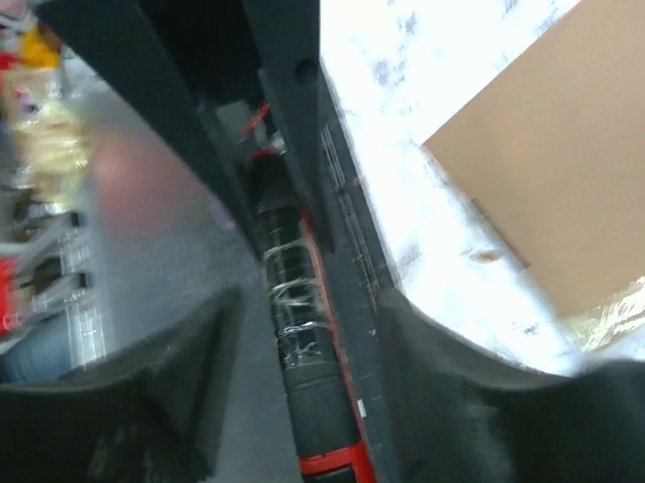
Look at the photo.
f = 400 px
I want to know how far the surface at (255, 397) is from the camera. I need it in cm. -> Around 45.9 centimetres.
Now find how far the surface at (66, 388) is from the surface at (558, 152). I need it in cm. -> Somewhere around 28.4 centimetres.
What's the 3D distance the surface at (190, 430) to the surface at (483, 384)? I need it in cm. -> About 7.0 centimetres, straight-line.
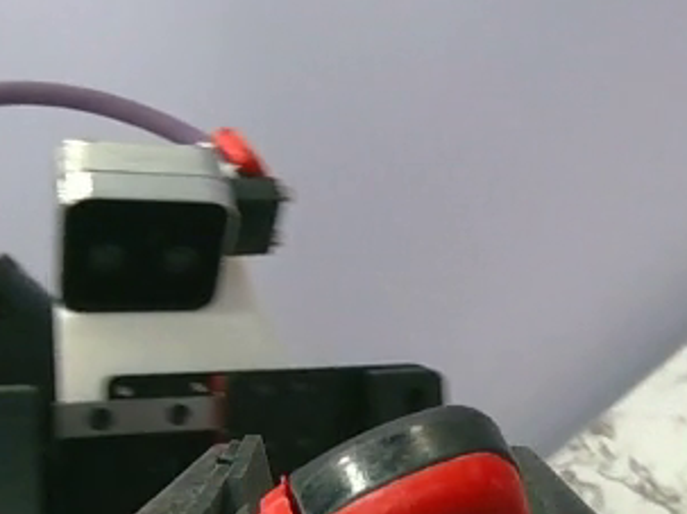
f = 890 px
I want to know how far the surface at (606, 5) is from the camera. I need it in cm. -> Around 75.6 centimetres.
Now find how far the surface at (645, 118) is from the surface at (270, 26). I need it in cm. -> Somewhere around 32.9 centimetres.
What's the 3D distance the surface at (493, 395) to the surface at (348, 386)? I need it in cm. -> About 58.9 centimetres, straight-line.
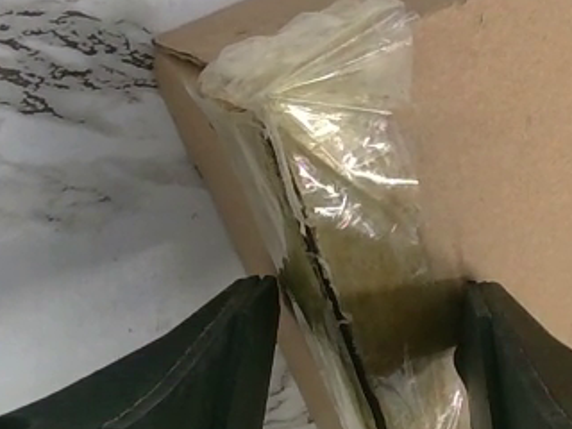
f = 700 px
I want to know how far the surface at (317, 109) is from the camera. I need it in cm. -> Around 10.9 centimetres.
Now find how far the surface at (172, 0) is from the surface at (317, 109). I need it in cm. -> Somewhere around 6.4 centimetres.
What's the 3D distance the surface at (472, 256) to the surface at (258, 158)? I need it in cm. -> About 4.8 centimetres, straight-line.
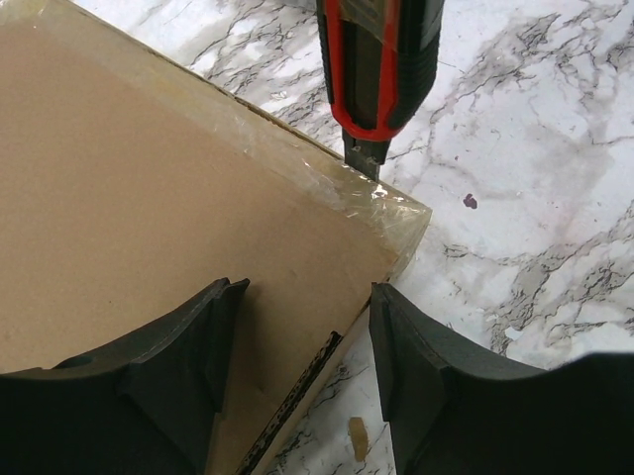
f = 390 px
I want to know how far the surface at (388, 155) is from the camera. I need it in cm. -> Around 23.9 centimetres.
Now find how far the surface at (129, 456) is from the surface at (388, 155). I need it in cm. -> Somewhere around 20.9 centimetres.
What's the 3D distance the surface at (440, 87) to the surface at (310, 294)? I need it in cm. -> About 18.4 centimetres, straight-line.
